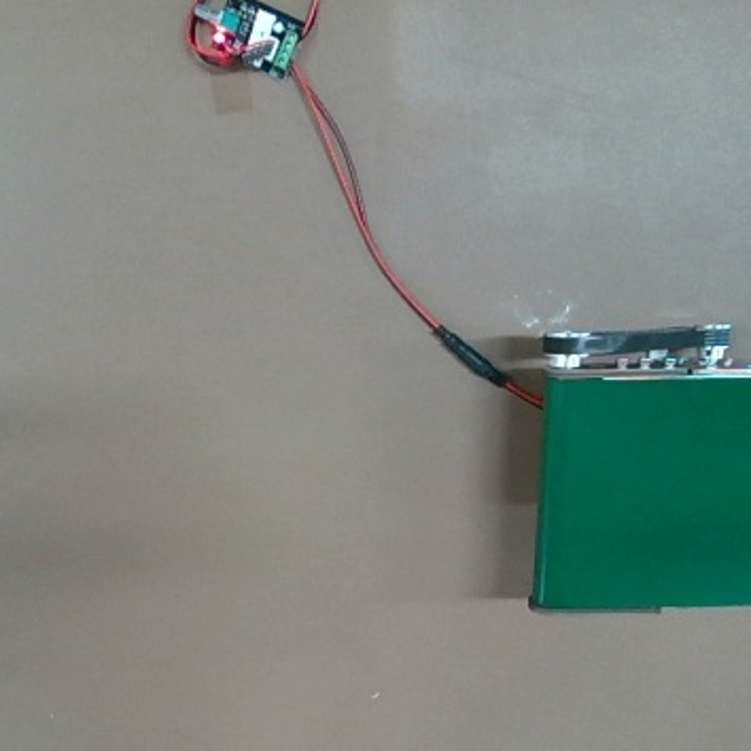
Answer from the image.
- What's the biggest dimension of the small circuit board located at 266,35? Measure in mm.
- ~50 mm
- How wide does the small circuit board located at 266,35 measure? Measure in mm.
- ~35 mm
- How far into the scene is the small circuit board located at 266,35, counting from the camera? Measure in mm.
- ~495 mm
